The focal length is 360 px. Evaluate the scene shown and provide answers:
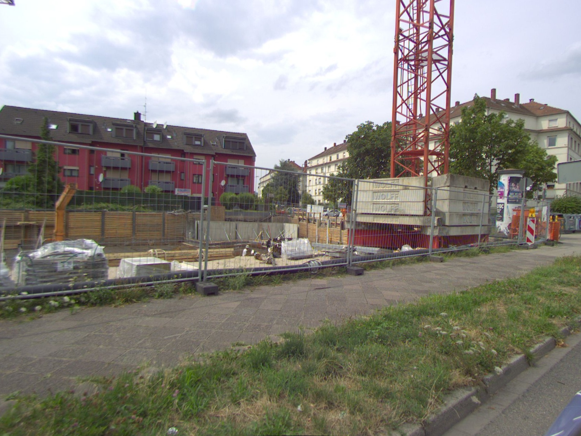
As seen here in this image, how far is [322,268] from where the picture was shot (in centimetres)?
774

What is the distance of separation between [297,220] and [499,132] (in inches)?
1138

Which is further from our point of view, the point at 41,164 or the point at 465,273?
the point at 41,164

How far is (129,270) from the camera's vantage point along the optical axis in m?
6.62

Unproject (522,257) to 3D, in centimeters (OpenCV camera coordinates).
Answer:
(710, 115, 1085)

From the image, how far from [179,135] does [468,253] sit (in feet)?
171

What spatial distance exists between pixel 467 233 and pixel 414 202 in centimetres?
449

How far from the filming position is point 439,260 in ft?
31.5

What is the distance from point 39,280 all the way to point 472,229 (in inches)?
621

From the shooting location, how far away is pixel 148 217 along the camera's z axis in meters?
38.9

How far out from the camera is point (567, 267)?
871cm

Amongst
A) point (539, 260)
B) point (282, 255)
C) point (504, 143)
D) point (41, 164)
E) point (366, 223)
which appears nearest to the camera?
point (539, 260)

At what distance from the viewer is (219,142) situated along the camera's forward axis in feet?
188

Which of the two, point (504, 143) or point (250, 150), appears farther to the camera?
point (250, 150)

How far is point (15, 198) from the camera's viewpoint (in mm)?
36306

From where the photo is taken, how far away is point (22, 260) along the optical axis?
5443mm

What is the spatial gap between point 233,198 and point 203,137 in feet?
47.5

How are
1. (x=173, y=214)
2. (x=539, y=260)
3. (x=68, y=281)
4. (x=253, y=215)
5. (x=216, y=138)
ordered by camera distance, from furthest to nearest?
(x=216, y=138)
(x=253, y=215)
(x=173, y=214)
(x=539, y=260)
(x=68, y=281)

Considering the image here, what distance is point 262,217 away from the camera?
1928 inches

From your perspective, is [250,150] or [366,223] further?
[250,150]

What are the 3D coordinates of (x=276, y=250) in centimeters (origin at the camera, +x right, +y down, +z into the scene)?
(-53, 118, 1382)

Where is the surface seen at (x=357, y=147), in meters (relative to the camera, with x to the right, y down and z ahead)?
(6.62, -6.63, 35.15)

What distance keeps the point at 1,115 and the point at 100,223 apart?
2571 centimetres
